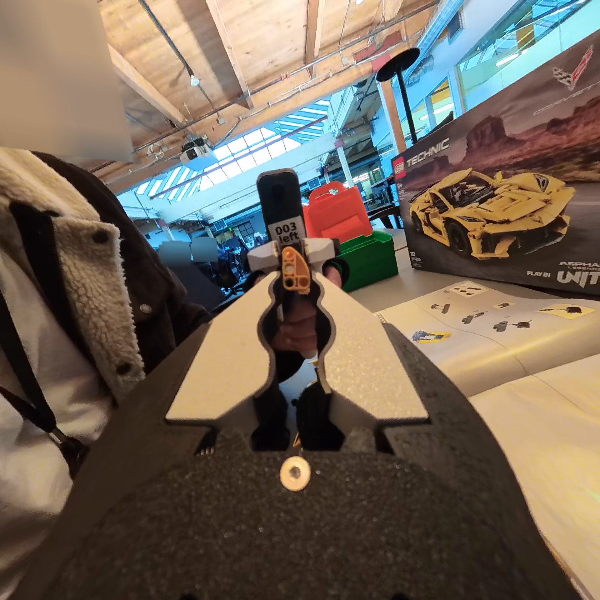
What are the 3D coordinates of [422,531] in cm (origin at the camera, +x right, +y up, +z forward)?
(2.1, -3.9, 4.2)

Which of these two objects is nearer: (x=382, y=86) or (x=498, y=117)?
(x=498, y=117)

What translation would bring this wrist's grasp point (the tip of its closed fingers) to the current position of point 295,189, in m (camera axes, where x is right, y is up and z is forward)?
(-0.004, 0.102, 0.115)

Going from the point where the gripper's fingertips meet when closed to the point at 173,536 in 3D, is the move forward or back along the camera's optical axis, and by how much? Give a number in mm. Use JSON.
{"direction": "back", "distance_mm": 110}

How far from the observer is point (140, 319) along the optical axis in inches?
13.02

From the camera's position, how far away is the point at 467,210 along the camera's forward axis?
16.50 inches

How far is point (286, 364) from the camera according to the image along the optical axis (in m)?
0.301

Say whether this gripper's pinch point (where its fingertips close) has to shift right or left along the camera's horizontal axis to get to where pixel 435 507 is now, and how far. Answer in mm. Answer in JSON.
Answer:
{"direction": "right", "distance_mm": 25}

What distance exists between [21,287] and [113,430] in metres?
0.283

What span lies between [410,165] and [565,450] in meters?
0.514

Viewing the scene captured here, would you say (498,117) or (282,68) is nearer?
(498,117)

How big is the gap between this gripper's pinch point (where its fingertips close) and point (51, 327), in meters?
0.272

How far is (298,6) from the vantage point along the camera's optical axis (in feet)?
10.837

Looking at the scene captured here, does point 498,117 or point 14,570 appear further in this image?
point 498,117

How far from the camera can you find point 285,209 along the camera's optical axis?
0.276 metres

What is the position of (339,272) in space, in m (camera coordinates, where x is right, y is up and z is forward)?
(0.034, 0.024, 0.218)

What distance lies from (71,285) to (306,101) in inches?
227.13

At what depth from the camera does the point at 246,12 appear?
3.079 metres

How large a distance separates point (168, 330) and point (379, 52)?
611.6 centimetres

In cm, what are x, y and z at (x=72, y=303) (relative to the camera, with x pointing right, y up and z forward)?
(-23.5, -0.4, 26.0)

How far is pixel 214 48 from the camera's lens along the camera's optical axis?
3412 mm

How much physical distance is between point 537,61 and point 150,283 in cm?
564.9

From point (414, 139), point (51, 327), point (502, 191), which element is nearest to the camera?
point (51, 327)

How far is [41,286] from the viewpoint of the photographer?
0.250 m

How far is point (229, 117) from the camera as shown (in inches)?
187.93

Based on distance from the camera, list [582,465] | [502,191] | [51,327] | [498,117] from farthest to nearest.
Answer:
[502,191] → [498,117] → [51,327] → [582,465]

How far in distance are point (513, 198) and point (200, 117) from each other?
5.266 m
